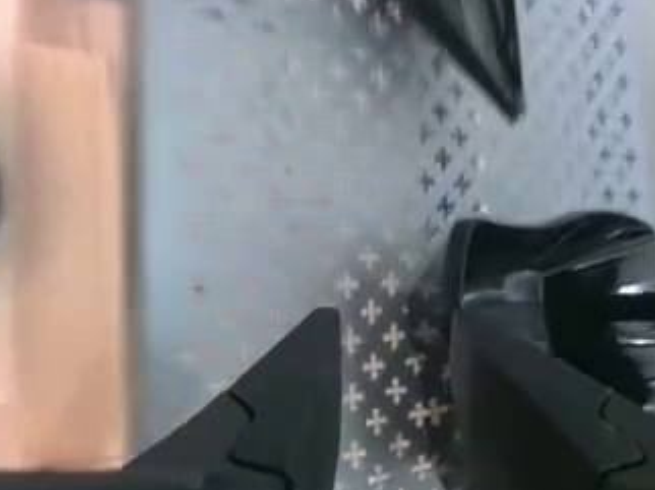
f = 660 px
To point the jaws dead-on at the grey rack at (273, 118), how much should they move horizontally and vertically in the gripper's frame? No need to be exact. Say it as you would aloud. Twenty-eight millimetres left, nineteen millimetres up
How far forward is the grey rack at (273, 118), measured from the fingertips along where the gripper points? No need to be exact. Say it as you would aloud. Eighty-three millimetres
